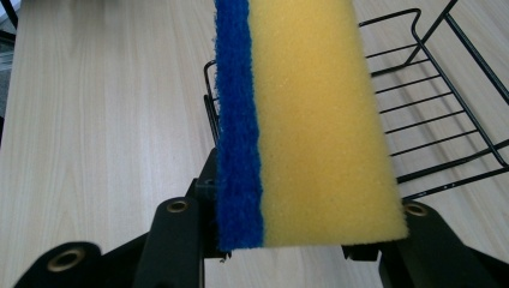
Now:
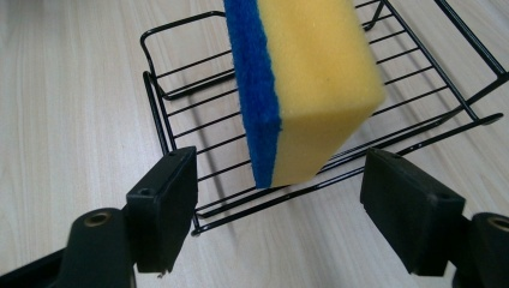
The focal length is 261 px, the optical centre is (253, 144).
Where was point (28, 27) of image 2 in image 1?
[91, 39]
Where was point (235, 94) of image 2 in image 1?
hidden
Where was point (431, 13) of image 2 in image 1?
[462, 57]
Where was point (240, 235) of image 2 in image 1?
[278, 249]
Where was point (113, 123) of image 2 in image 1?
[165, 134]
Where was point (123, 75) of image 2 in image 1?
[175, 91]
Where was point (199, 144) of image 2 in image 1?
hidden
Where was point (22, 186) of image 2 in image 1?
[82, 185]
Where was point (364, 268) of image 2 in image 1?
out of view
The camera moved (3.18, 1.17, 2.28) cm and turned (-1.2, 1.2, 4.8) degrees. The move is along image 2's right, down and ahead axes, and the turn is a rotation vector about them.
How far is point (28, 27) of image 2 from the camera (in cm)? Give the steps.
In image 1: (91, 39)
Lens distortion: small
With the camera's turn undone = (91, 39) rotated by (1.2, -1.2, -4.8) degrees = (73, 46)
Parallax in x = 73 - 28 = 45 px
Pixels from centre = 73 - 253 = -180 px
Depth = (focal length * move right - pixels from centre * move ahead) / parallax = (261 * 3.18 - (-180) * 2.28) / 45 = (829.98 - (-410.4)) / 45 = 1240.38 / 45 = 27.6 cm
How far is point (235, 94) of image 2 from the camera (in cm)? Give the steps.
In image 1: hidden, so can't triangulate
Depth by eye: about 22.7 cm
